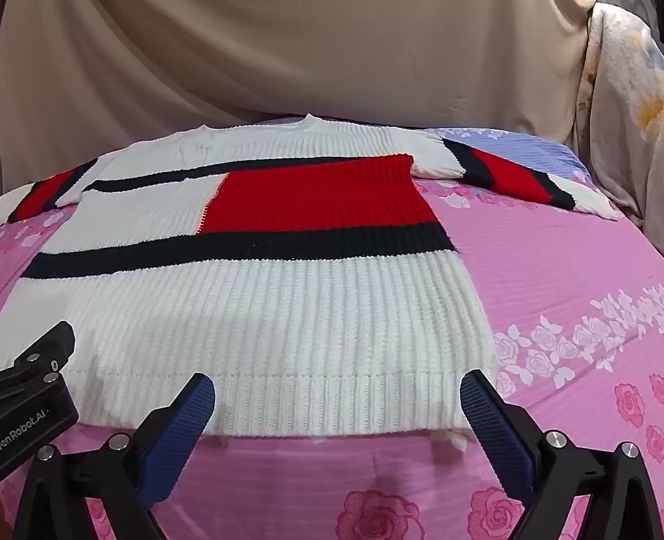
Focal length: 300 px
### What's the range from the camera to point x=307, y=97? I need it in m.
0.518

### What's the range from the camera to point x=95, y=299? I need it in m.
0.193

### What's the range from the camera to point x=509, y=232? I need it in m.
0.293

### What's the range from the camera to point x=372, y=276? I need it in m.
0.213

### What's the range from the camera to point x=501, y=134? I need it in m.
0.505

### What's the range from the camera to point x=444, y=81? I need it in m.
0.494

